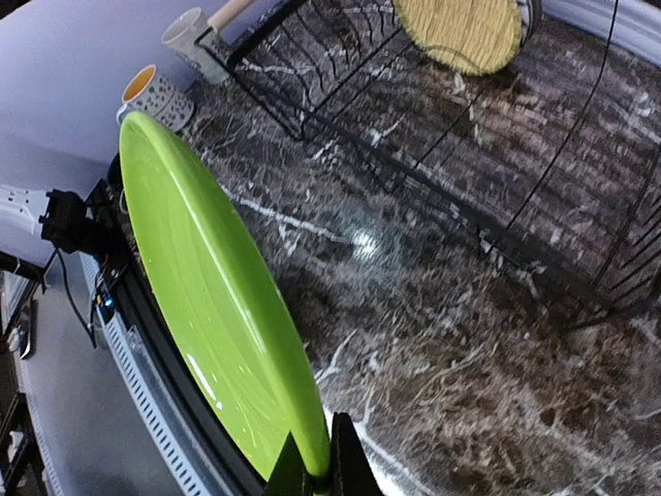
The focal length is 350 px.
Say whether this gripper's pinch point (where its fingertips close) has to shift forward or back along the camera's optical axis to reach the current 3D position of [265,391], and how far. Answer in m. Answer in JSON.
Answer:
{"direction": "forward", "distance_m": 0.029}

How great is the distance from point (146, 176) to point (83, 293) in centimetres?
60.4

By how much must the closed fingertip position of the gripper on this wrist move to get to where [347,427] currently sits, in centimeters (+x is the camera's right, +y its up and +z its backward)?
(0.6, 0.6, 1.1)

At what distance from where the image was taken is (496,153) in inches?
13.68

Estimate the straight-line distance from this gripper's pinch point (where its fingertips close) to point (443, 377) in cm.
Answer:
24.1

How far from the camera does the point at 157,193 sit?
133mm

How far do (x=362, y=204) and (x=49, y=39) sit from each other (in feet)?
2.138

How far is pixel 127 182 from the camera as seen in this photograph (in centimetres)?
13.9

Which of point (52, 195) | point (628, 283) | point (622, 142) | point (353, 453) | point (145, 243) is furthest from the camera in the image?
point (52, 195)

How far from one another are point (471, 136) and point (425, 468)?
0.351 m

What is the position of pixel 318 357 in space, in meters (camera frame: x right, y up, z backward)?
(-0.002, -0.111, -0.353)

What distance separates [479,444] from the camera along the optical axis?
0.855 ft

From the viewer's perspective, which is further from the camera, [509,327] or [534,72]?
[534,72]

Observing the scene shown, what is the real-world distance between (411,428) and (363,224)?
0.217 metres

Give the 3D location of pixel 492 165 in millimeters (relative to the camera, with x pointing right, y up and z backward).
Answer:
(185, 89, -345)

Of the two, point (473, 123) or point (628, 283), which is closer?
point (628, 283)

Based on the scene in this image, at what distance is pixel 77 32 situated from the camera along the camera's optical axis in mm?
475

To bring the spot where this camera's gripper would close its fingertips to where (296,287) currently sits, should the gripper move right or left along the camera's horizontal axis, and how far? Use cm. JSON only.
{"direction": "left", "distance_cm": 2.7}

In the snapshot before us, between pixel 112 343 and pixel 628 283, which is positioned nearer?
pixel 628 283

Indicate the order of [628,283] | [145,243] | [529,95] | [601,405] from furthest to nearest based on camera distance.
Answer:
[529,95] > [628,283] > [601,405] > [145,243]

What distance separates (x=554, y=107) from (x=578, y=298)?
22.5cm

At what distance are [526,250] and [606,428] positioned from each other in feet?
0.621

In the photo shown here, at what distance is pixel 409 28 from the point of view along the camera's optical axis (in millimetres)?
402

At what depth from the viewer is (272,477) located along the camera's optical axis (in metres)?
0.062

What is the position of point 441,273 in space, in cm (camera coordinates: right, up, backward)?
(11.8, -2.4, -33.1)

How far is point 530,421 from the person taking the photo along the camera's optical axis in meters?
0.249

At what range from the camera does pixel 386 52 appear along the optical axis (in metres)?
0.467
